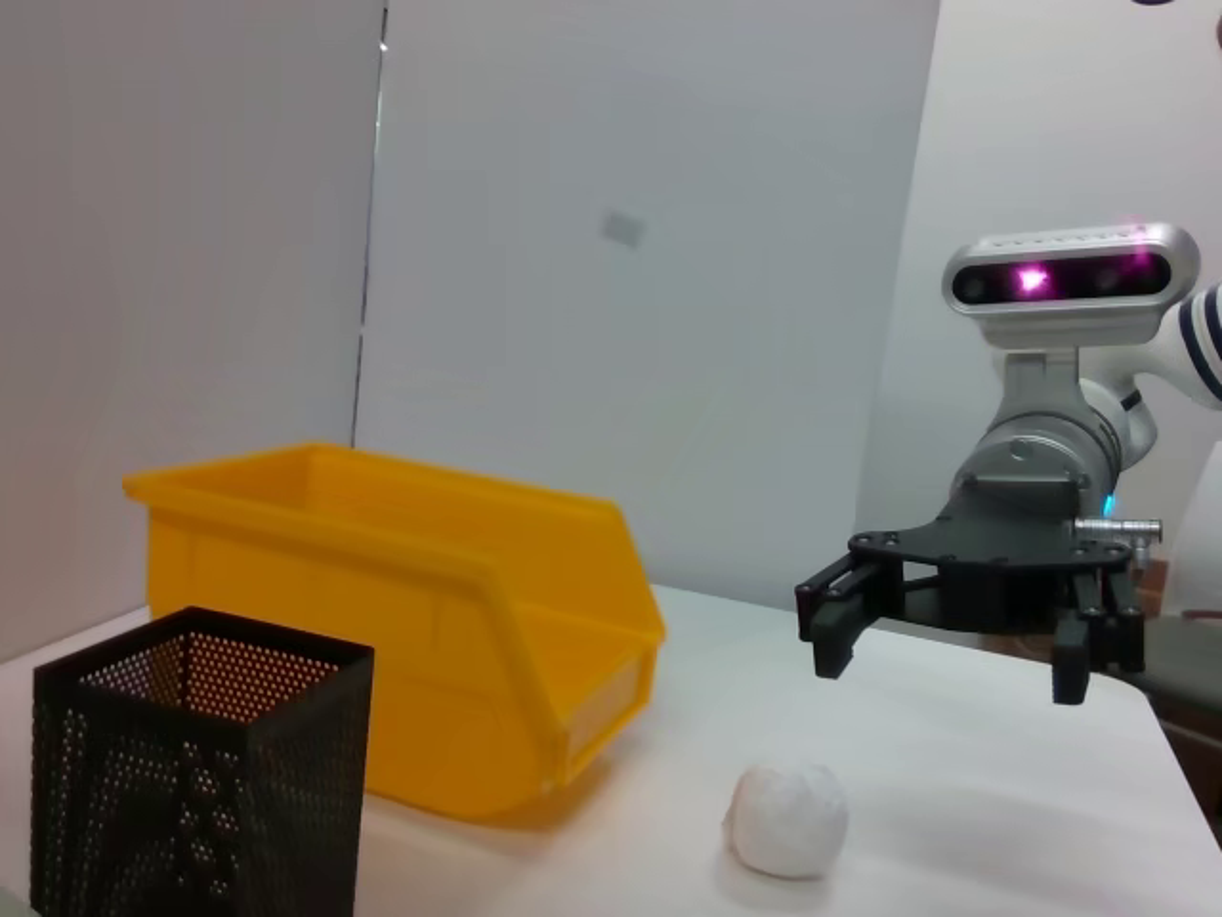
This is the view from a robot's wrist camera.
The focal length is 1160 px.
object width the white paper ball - 4.9 centimeters
